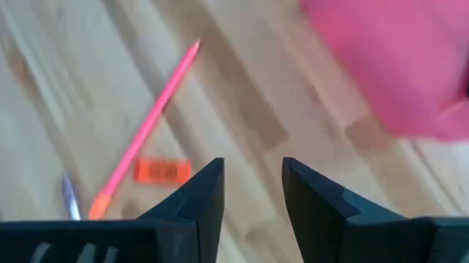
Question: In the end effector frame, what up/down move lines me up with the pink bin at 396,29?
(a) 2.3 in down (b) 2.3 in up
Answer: b

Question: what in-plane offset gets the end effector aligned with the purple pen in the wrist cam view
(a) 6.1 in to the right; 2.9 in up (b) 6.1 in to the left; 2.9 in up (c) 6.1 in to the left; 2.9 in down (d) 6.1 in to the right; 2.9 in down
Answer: c

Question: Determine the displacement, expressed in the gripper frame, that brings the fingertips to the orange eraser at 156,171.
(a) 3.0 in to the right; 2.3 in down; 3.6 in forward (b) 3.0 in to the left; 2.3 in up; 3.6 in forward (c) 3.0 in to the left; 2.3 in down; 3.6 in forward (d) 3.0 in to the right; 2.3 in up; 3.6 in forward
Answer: c

